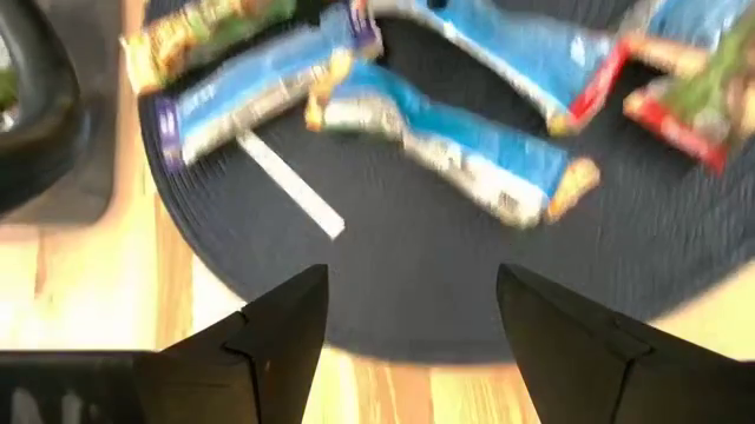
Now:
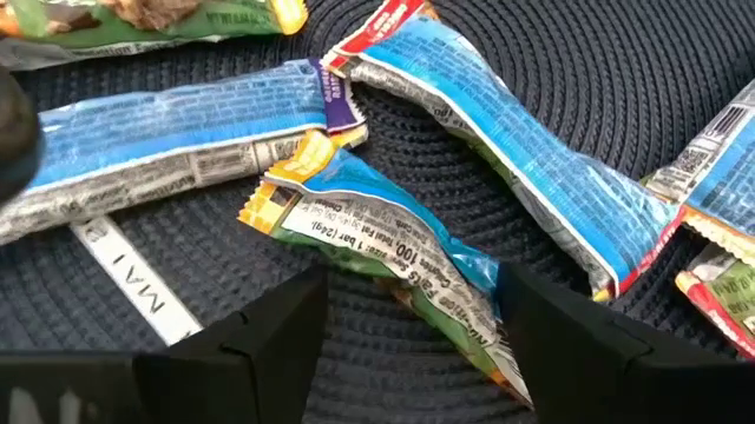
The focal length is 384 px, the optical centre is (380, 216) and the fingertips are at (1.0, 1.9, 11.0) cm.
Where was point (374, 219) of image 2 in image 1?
[371, 104]
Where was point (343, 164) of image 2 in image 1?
[357, 72]
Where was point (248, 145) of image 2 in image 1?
[309, 70]
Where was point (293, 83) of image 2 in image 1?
[333, 26]
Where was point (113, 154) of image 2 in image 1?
[243, 94]
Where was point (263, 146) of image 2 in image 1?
[318, 68]
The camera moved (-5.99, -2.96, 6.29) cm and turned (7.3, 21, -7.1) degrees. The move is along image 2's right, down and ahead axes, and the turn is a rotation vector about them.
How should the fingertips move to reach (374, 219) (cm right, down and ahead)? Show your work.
Match in image 1: (371, 104)
Lens distortion: small
Corrected for the turn = (371, 104) rotated by (-7.3, -21, 7.1) degrees = (237, 140)
Parallax in x = 237 - 374 = -137 px
Pixels from centre = 237 - 380 = -143 px
Depth = (focal length * move right - pixels from centre * move ahead) / parallax = (384 * (-5.99) - (-143) * 6.29) / (-137) = (-2300.16 - (-899.47)) / (-137) = -1400.69 / (-137) = 10.2 cm
Right of the camera = (x - centre x) * depth / focal length = (374 - 380) * 10.2 / 384 = -0.2 cm
Down from the camera = (y - centre y) * depth / focal length = (219 - 216) * 10.2 / 384 = 0.1 cm
From the fingertips = (right, down, depth) - fingertips = (-0.2, 0.1, 10.2) - (1.0, 1.9, 11.0) = (-1.2, -1.8, -0.8) cm
Between the fingers? no
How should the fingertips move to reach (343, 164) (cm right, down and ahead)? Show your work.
Match in image 1: (357, 72)
Lens distortion: small
Corrected for the turn = (357, 72) rotated by (-7.3, -21, 7.1) degrees = (227, 105)
Parallax in x = 227 - 343 = -116 px
Pixels from centre = 227 - 380 = -153 px
Depth = (focal length * move right - pixels from centre * move ahead) / parallax = (384 * (-5.99) - (-153) * 6.29) / (-116) = (-2300.16 - (-962.37)) / (-116) = -1337.79 / (-116) = 11.5 cm
Right of the camera = (x - centre x) * depth / focal length = (343 - 380) * 11.5 / 384 = -1.1 cm
Down from the camera = (y - centre y) * depth / focal length = (164 - 216) * 11.5 / 384 = -1.6 cm
From the fingertips = (right, down, depth) - fingertips = (-1.1, -1.6, 11.5) - (1.0, 1.9, 11.0) = (-2.1, -3.5, 0.5) cm
Between the fingers? no
